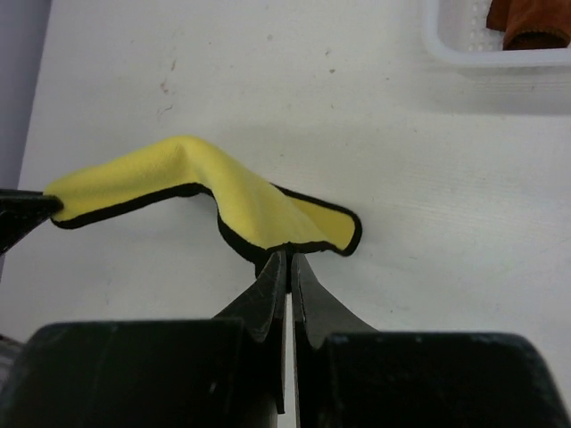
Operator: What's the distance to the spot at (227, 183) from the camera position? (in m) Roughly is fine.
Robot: The depth is 0.23 meters.
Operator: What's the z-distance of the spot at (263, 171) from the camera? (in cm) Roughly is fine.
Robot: 48 centimeters from the camera.
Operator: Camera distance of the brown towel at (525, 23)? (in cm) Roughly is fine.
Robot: Roughly 33 centimeters.
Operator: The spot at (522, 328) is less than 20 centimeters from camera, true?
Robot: no
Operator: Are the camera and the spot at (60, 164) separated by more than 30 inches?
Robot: no
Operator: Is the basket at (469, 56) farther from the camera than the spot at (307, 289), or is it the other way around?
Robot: The basket at (469, 56), it's more distant.
